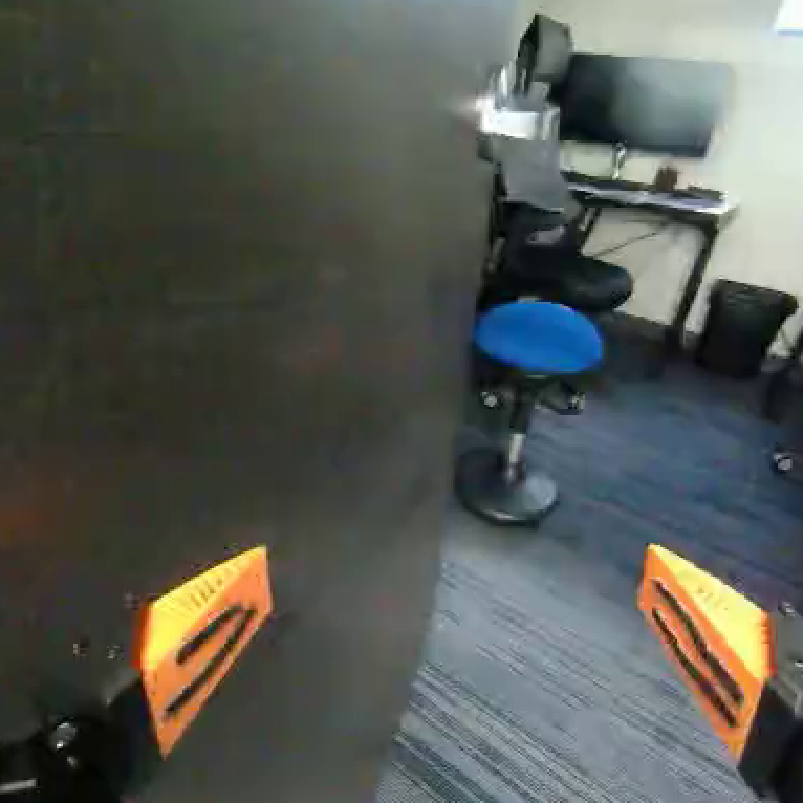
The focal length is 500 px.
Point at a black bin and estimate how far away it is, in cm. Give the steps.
Position in the image: (745, 321)
Endpoints: (708, 321), (775, 339)
Size in the image = √((775 - 708)² + (339 - 321)²) = 69 px
Physical size ≈ 31.4 cm
Distance from the camera = focal length · physical size / size in the image = 500 · 31.4 / 69 = 227.5 cm
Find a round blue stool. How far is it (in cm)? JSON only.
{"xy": [544, 342], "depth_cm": 116.8}
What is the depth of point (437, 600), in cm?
119.4
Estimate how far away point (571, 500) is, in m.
1.551
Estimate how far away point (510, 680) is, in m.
1.046
